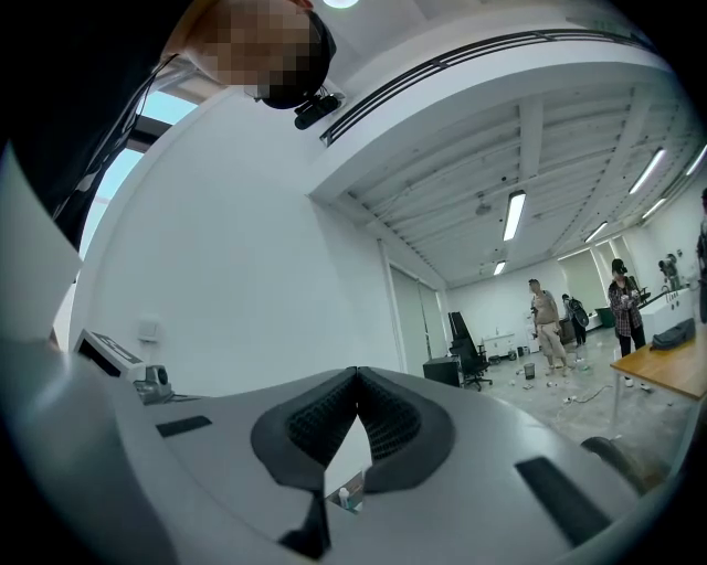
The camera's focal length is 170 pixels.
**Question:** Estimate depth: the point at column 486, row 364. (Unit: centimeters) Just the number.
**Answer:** 286.6

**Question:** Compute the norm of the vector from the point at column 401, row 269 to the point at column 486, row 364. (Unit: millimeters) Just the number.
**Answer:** 2825

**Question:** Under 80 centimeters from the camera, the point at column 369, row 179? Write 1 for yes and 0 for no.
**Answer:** 0

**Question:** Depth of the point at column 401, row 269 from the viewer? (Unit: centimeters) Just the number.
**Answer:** 284.5

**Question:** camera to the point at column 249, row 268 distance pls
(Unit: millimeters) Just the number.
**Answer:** 774

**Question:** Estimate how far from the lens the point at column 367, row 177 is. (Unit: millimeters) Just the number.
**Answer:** 1436

